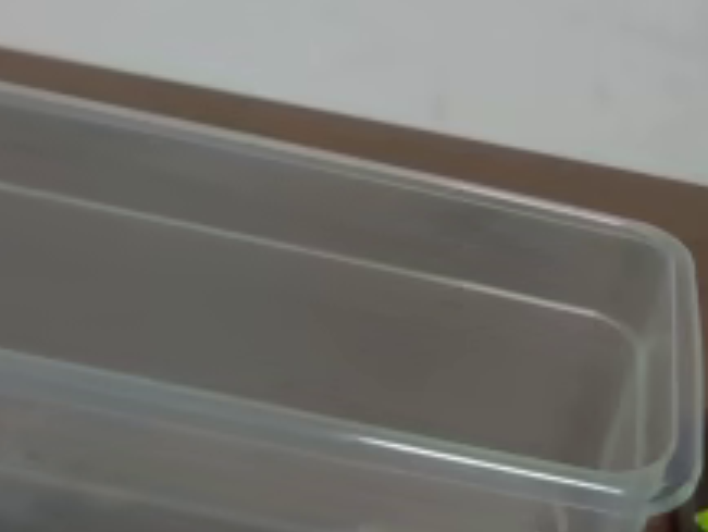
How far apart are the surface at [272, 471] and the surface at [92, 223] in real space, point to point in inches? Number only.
6.3
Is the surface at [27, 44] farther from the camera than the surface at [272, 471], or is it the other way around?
surface at [27, 44]
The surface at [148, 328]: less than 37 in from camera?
Yes
